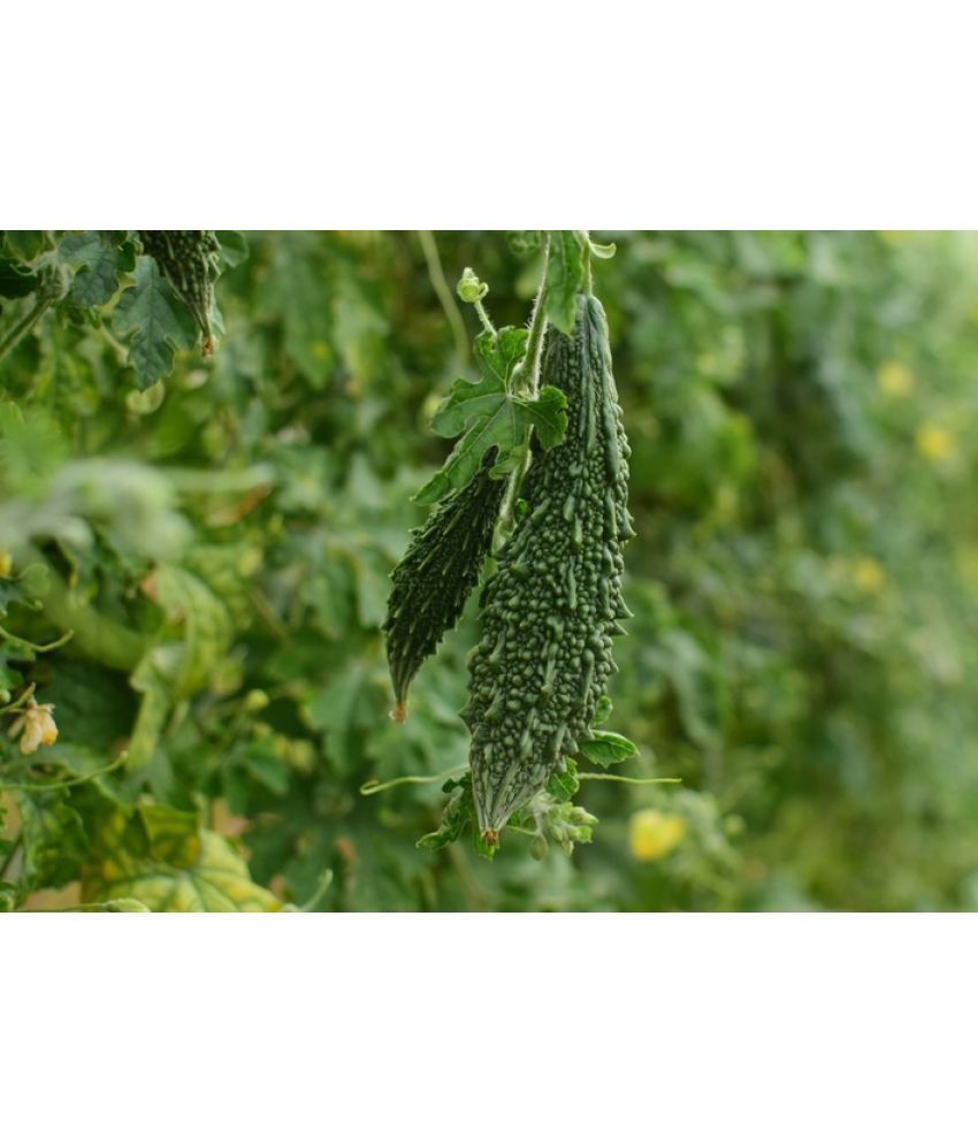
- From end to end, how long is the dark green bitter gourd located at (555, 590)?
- 21.1 cm
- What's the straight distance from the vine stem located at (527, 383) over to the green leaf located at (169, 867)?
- 30.8 cm
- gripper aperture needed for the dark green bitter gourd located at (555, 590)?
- 5.3 cm
